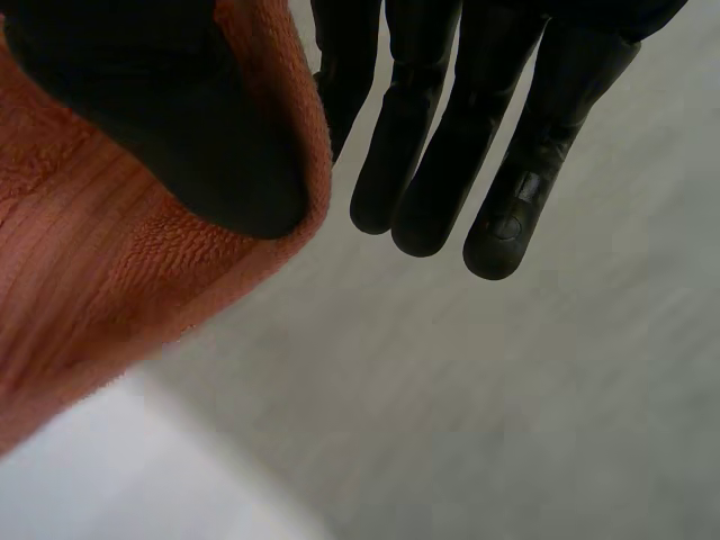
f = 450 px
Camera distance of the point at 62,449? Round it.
Roughly 40 centimetres from the viewpoint.
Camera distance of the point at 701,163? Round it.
Roughly 54 centimetres from the viewpoint.
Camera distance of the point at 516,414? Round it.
Roughly 59 centimetres from the viewpoint.
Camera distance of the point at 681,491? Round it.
Roughly 59 centimetres from the viewpoint.
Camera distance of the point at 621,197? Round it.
Roughly 55 centimetres from the viewpoint.
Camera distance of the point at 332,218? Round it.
Roughly 57 centimetres from the viewpoint.
